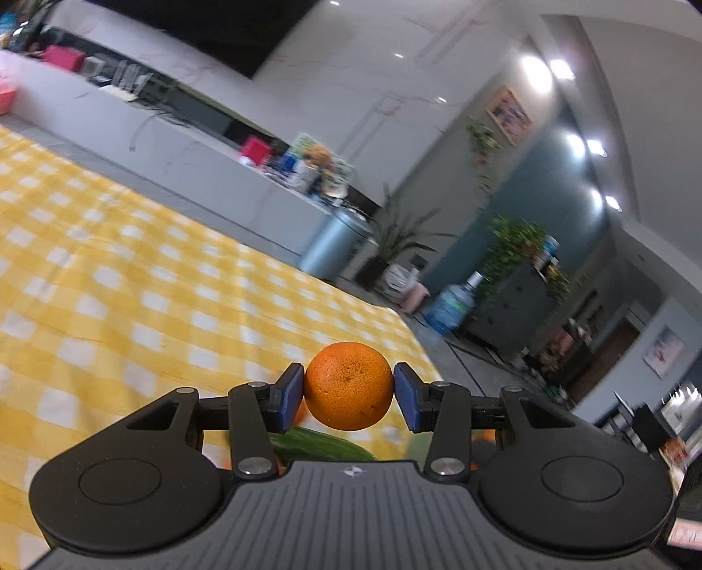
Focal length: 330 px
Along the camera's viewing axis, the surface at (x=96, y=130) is 3.5 ft out.
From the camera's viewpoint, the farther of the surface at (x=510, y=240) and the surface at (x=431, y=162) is the surface at (x=510, y=240).
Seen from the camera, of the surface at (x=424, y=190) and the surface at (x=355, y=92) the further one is the surface at (x=424, y=190).
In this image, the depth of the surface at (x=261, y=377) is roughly 1.1 ft.
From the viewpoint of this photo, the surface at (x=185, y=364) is 0.9 ft away.
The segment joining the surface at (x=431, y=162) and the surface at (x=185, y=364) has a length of 7.1 ft.
